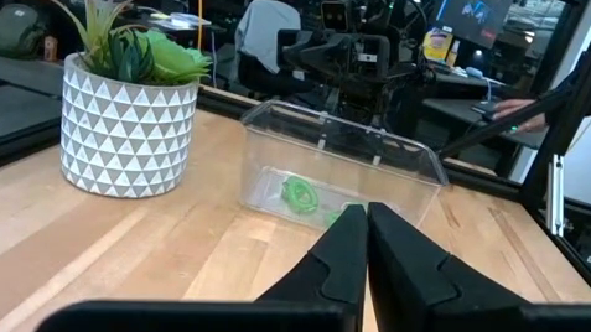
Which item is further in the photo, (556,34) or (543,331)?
(556,34)

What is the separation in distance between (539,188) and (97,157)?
722 millimetres

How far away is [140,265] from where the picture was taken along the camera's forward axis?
1.159 ft

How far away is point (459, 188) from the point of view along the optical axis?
2.405 ft

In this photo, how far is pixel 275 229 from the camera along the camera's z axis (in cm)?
45.4

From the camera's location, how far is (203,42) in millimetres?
2550

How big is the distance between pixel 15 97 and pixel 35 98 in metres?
0.092

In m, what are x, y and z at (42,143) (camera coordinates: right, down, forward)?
(-0.298, -0.028, 0.500)

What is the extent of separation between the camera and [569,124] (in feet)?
2.191

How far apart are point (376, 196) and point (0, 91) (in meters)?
2.704

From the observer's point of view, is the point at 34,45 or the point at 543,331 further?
the point at 34,45

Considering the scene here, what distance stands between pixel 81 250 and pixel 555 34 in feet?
14.822

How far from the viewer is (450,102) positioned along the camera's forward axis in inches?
49.68

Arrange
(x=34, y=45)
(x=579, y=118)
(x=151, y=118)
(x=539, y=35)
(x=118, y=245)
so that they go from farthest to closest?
(x=539, y=35) → (x=34, y=45) → (x=579, y=118) → (x=151, y=118) → (x=118, y=245)

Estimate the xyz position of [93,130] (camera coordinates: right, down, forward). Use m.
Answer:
(-0.195, -0.035, 0.406)

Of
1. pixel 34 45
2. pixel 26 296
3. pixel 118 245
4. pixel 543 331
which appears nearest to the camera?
pixel 543 331

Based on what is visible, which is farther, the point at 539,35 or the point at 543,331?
the point at 539,35

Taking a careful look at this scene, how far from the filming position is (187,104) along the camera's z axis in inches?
17.18

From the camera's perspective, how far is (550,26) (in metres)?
3.599

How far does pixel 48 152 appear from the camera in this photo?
0.487 metres

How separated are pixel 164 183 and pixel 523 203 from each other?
652mm

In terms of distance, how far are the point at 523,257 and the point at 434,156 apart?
19.8 centimetres

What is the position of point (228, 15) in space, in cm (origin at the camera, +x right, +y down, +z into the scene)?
(-59.7, -136.4, 364.0)
